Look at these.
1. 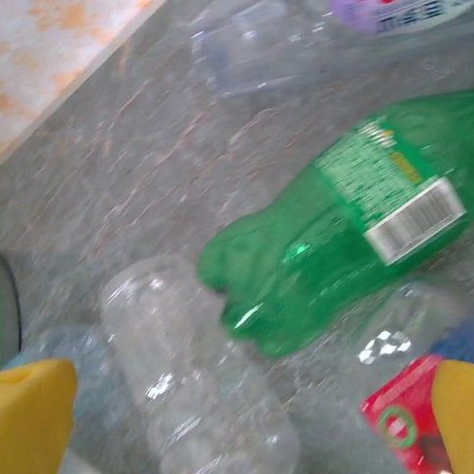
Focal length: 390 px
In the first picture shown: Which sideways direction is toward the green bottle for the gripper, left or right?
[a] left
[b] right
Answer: [b] right
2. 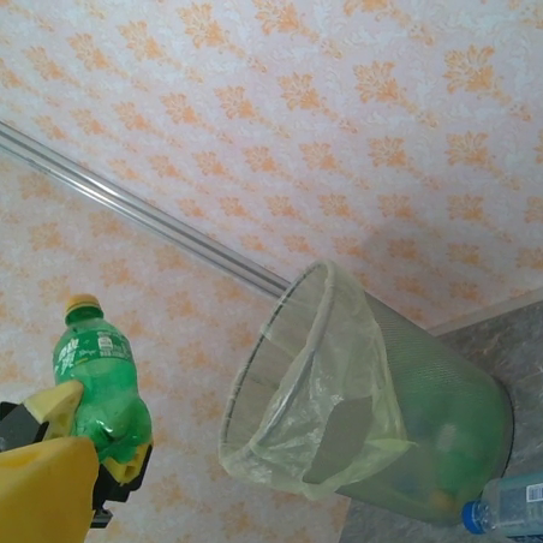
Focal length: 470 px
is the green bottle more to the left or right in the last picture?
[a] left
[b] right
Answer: [a] left
